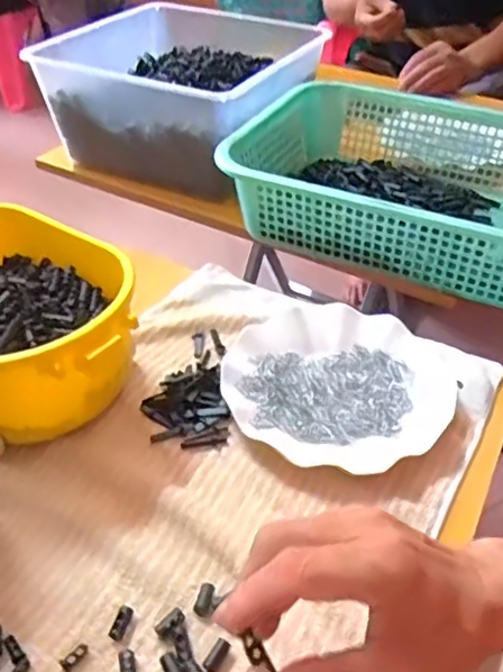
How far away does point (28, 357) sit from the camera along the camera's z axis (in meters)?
0.424

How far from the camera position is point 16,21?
7.352ft

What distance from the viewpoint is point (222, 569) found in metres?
0.411

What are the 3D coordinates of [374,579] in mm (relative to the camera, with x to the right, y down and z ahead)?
(52, 103, 270)

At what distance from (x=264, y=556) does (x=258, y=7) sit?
183.6cm

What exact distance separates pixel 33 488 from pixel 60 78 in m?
0.533

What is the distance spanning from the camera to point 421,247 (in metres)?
0.629

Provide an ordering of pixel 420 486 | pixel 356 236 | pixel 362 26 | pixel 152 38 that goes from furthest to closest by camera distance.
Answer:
pixel 362 26 > pixel 152 38 > pixel 356 236 > pixel 420 486

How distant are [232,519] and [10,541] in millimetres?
147

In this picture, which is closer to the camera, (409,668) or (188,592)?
(409,668)

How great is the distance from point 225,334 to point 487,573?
13.47 inches

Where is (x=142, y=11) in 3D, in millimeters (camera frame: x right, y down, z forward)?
(-159, -471, 957)

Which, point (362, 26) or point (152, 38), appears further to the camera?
point (362, 26)

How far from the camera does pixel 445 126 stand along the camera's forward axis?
812mm

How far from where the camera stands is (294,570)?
277 millimetres

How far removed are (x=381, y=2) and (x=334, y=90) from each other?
1.417 feet

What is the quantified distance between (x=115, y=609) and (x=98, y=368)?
0.525ft

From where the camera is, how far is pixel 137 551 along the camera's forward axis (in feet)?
1.388

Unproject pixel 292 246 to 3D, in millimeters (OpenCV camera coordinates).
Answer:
(45, -98, 712)

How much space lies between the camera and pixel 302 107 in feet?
2.894

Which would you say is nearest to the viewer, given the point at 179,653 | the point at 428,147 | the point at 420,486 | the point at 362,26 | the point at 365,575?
the point at 365,575

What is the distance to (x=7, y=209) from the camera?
57.2 centimetres

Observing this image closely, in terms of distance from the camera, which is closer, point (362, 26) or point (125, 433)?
point (125, 433)
